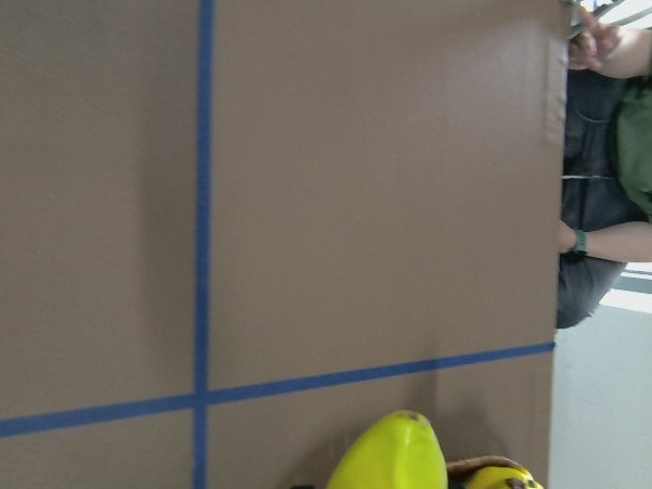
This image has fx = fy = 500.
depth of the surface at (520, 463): 53.3 cm.
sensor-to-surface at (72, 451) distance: 30.2 cm.
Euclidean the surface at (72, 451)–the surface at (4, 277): 11.1 cm.
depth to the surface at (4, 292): 27.8 cm.
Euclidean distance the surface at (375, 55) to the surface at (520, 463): 44.1 cm.
